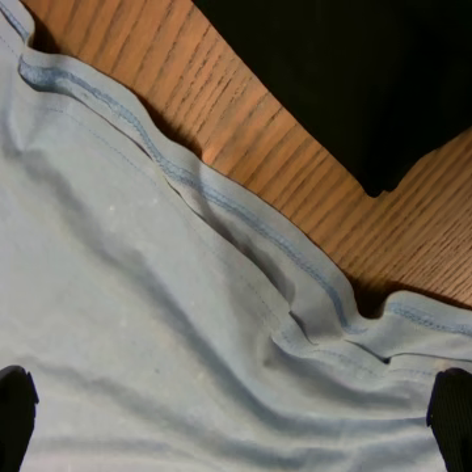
The sideways correction needed to align the end effector with the grey garment @ (x=42, y=244) is 11 cm left.
The approach depth from the fingertips to the grey garment @ (x=42, y=244) is about 14 cm.
